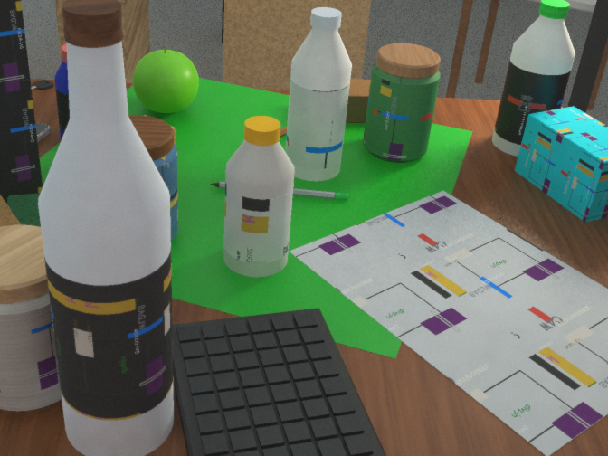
So how far is the box located at x=582, y=163 from the point at x=207, y=393? Approximately 46.9 cm
Find the depth of the point at x=280, y=115. Approximately 101.4 cm
How far off is the box located at x=582, y=163 from whoever took this picture? Approximately 84.2 cm
I'm checking: the point at x=356, y=251 further than 36 cm from the camera? Yes
Tell me how far it is between the point at x=143, y=151 and the bottle located at x=535, y=74. Approximately 58.1 cm
is the jar located at x=401, y=102 nearer to camera compared to the point at x=143, y=151 No
Can you measure the point at x=25, y=155 to the jar located at x=401, y=102? Approximately 39.2 cm
